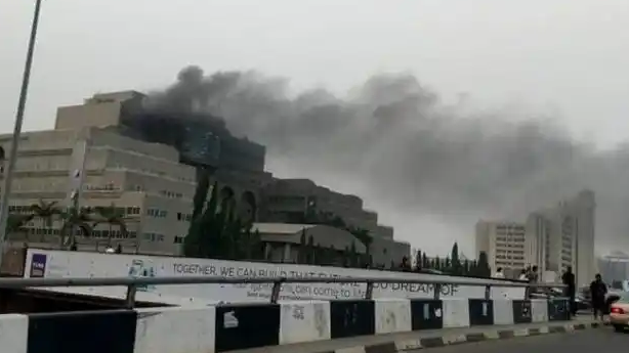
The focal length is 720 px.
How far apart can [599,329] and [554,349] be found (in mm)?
7280

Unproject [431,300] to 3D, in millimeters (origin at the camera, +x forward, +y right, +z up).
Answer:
(14698, 2408, -2546)

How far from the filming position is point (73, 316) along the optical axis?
7.40 metres

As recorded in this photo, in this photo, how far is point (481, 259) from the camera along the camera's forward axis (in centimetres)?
7308

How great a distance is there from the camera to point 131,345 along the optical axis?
8.02 metres

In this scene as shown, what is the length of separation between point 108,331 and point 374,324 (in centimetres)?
599

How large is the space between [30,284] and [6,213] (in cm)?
2530

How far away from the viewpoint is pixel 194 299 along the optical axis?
81.7 ft

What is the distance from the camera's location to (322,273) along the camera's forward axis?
96.5 feet

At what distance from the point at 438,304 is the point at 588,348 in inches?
117

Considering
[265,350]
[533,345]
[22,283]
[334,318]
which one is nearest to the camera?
[22,283]

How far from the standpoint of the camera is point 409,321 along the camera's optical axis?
1377cm

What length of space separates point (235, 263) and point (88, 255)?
615 centimetres

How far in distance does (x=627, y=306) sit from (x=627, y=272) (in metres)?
42.7

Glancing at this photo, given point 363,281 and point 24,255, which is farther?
point 24,255

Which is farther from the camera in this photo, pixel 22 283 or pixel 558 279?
pixel 558 279

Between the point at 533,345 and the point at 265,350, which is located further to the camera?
the point at 533,345

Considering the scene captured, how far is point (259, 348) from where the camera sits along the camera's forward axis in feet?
32.4

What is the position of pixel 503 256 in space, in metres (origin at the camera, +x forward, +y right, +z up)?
(66.90, 17.63, -7.46)

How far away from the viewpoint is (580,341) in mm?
15558

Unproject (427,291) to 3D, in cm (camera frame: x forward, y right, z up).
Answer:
(2721, 430, -436)

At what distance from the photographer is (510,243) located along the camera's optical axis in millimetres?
60593

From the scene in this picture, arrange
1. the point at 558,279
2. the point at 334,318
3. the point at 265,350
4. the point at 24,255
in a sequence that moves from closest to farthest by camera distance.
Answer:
the point at 265,350 < the point at 334,318 < the point at 24,255 < the point at 558,279
